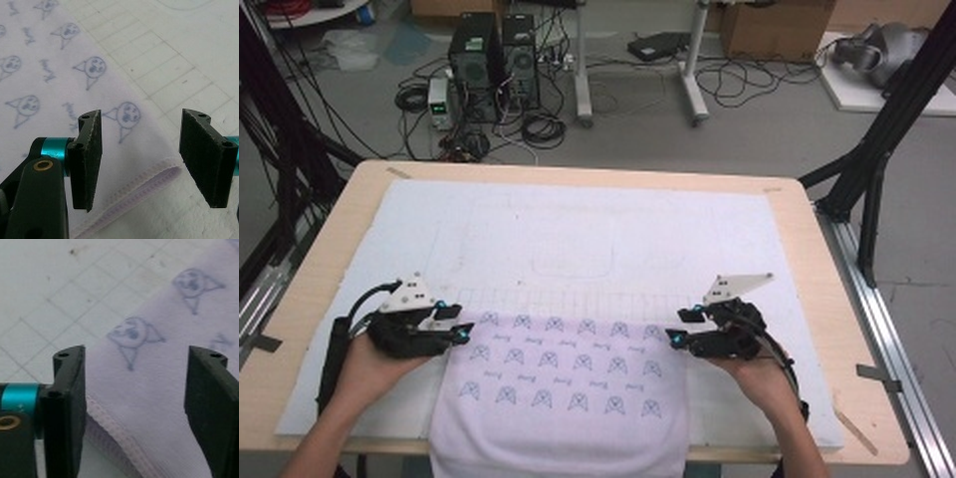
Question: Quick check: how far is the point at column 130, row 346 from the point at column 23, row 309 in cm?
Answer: 6.6 cm.

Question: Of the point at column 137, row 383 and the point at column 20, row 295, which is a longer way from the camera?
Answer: The point at column 20, row 295.

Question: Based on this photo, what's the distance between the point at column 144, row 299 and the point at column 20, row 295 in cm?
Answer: 7.4 cm.

